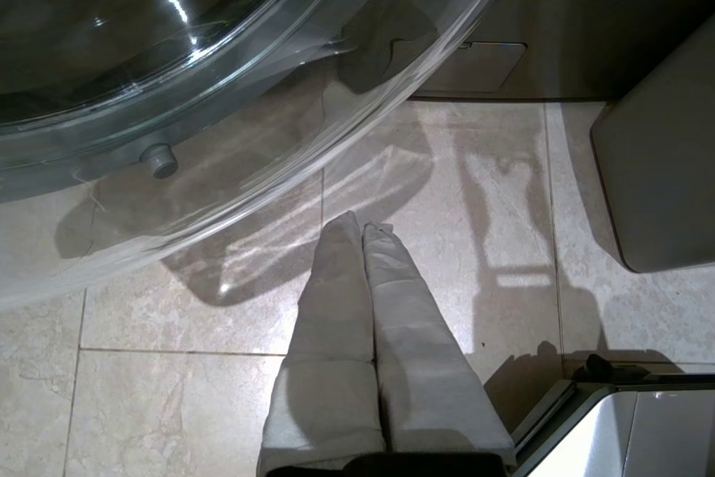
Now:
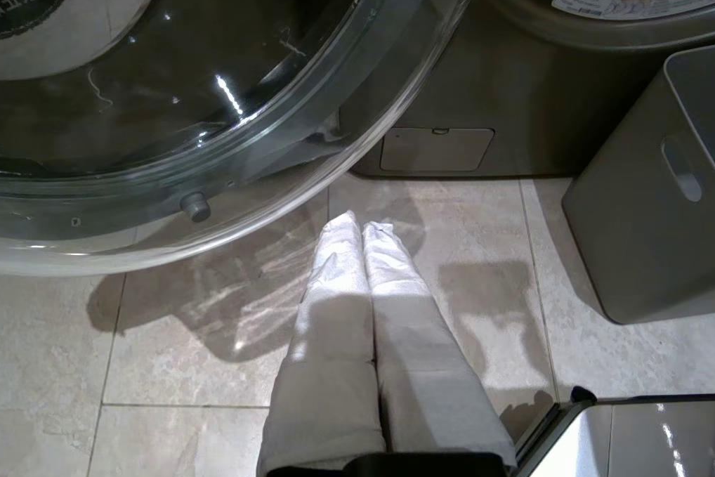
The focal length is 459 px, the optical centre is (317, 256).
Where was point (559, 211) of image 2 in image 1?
[586, 142]
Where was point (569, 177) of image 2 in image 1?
[602, 101]
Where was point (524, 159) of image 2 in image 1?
[553, 80]
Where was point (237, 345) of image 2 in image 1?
[222, 288]
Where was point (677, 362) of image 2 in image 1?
[692, 314]
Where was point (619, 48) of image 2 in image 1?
out of view
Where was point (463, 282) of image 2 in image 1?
[472, 222]
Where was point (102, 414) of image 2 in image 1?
[81, 359]
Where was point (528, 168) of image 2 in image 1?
[557, 91]
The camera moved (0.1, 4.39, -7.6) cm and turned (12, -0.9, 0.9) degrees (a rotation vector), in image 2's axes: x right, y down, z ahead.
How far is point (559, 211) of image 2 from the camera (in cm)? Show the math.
Match in image 1: (586, 142)
Lens distortion: small
With the camera's turn undone = (586, 142) rotated by (-12, 0.9, -0.9) degrees = (586, 236)
Shift in x = 586 - 559 = 27 px
Pixels from centre = 586 - 317 = 269 px
Depth = (focal length × move right - pixels from centre × move ahead) / shift = (459 × 0.1 - 269 × (-7.6)) / 27 = (45.9 - (-2044.4)) / 27 = 2090.3 / 27 = 77.4 cm
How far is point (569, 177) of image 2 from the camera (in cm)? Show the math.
Match in image 1: (602, 101)
Lens distortion: small
With the camera's turn undone = (602, 101) rotated by (-12, 0.9, -0.9) degrees = (597, 197)
Shift in x = 597 - 569 = 28 px
Pixels from centre = 597 - 317 = 280 px
Depth = (focal length × move right - pixels from centre × move ahead) / shift = (459 × 0.1 - 280 × (-7.6)) / 28 = (45.9 - (-2128)) / 28 = 2173.9 / 28 = 77.6 cm
